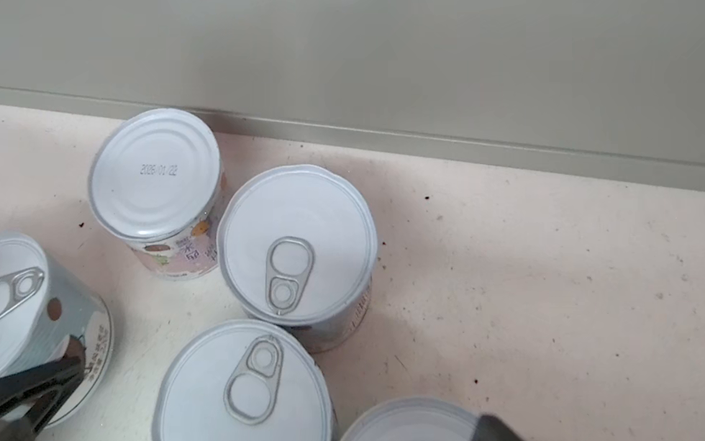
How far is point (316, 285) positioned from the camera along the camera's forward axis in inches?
8.70

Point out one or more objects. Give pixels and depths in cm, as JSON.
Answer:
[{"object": "tilted blue-label can", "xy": [8, 314], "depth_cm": 19.7}, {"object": "lid", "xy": [244, 426], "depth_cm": 19.9}]

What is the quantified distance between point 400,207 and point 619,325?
11.6cm

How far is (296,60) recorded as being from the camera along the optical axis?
0.252m

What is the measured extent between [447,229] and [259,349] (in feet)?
0.442

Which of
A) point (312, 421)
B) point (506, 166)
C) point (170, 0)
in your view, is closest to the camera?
point (312, 421)

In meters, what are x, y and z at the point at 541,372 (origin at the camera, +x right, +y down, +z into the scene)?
(0.086, 0.067, 0.269)

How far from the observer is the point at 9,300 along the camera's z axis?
0.199 m

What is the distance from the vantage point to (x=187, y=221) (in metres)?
0.232

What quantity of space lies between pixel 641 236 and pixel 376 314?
0.143m

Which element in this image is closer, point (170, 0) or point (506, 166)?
point (170, 0)

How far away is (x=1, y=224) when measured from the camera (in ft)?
0.966

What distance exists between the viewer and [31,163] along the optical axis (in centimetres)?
31.3

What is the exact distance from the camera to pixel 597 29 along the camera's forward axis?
0.709 feet

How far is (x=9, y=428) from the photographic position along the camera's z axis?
0.082m

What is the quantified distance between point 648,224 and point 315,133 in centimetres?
18.4

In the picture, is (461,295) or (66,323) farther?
(461,295)

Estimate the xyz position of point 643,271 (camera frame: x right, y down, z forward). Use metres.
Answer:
(0.142, 0.022, 0.289)
